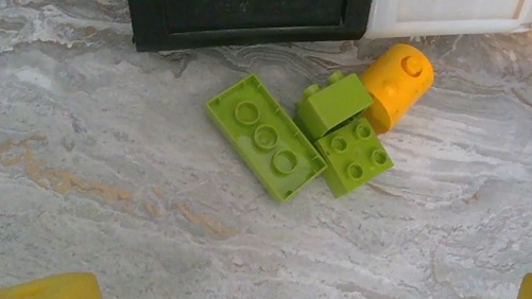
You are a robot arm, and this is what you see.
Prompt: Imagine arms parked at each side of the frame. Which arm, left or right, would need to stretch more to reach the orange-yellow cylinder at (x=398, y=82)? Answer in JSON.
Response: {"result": "left"}

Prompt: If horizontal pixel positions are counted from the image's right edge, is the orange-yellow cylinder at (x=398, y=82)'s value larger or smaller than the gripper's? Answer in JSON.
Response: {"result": "smaller"}

